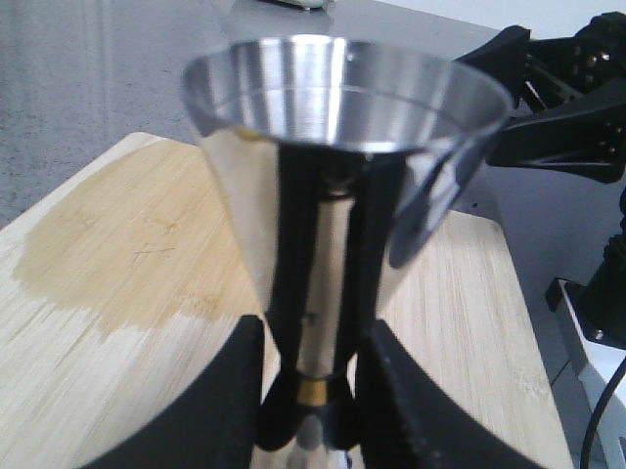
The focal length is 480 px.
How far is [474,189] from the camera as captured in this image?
435 millimetres

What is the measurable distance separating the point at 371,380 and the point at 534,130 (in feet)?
0.678

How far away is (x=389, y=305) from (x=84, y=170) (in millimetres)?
205

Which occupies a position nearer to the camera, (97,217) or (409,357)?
(409,357)

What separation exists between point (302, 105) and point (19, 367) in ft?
0.505

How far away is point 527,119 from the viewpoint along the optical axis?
25.8 cm

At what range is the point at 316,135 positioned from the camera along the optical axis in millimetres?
120

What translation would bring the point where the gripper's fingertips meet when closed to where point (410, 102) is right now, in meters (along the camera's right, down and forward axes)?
(0.024, -0.061, 0.002)

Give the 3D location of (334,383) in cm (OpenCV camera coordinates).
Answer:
(0.4, 3.5, 9.9)

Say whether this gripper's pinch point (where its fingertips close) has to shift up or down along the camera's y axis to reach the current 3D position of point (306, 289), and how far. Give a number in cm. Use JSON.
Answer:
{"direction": "up", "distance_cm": 2.1}

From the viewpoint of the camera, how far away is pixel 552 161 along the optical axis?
0.265 metres

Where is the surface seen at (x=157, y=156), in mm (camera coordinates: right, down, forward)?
(-109, -40, 337)

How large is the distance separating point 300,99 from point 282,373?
63 mm

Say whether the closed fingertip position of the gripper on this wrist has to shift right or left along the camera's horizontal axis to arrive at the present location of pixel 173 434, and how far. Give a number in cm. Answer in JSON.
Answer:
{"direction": "left", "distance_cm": 1.9}

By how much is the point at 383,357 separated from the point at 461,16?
128.6cm

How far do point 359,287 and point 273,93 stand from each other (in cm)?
5.5

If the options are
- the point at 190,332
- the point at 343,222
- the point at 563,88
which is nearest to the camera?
the point at 343,222

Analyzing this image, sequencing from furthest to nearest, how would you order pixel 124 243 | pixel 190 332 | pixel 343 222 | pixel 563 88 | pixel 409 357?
pixel 563 88
pixel 124 243
pixel 190 332
pixel 409 357
pixel 343 222

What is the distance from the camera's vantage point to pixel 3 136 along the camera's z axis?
0.356 metres

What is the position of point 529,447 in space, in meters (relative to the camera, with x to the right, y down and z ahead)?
(0.087, 0.094, 0.196)

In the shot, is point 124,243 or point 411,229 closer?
point 411,229

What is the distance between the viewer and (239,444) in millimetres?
77

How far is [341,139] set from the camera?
0.399 feet

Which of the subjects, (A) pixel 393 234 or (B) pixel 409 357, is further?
(B) pixel 409 357

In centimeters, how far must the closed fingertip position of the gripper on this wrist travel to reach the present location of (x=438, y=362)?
12.9

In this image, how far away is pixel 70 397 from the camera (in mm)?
179

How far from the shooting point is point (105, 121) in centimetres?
40.5
